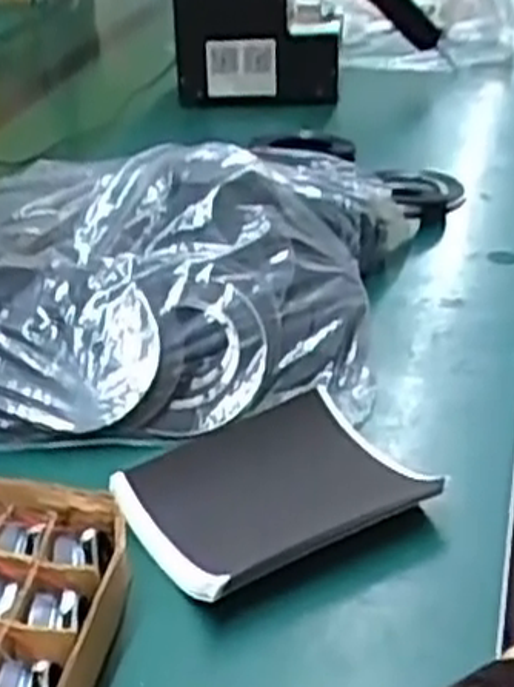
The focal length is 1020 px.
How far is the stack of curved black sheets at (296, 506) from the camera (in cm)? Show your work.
Edge pixels: (109, 487), (444, 482)
Actual size: about 17.8 cm
Size in the image = sqrt((444 - 109)^2 + (487 - 482)^2) = 335 px
Distance = focal length * actual size / size in the image = 1020 * 17.8 / 335 = 54.2 cm
